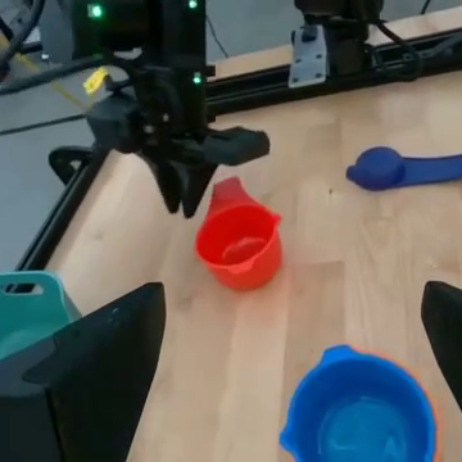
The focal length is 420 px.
Would a coin placed midway between the red measuring cup at (238, 243) and the blue cup at (361, 411) be on the right of the blue cup at (361, 411) in the photo?
A: no
B: yes
A
If the red measuring cup at (238, 243) gets picked up only if it is not closer to the camera than the blue cup at (361, 411), does the red measuring cup at (238, 243) get picked up?
A: yes
B: no
A
If a spotlight sweeping sideways lit the blue cup at (361, 411) first and then the red measuring cup at (238, 243), which way was it moving, left or right?
A: right
B: left
B
Suppose the blue cup at (361, 411) and the red measuring cup at (238, 243) were shifted, keeping their distances from the camera, so it looked straight through both. Which would be in front, the red measuring cup at (238, 243) or the blue cup at (361, 411)?
A: the blue cup
B: the red measuring cup
A
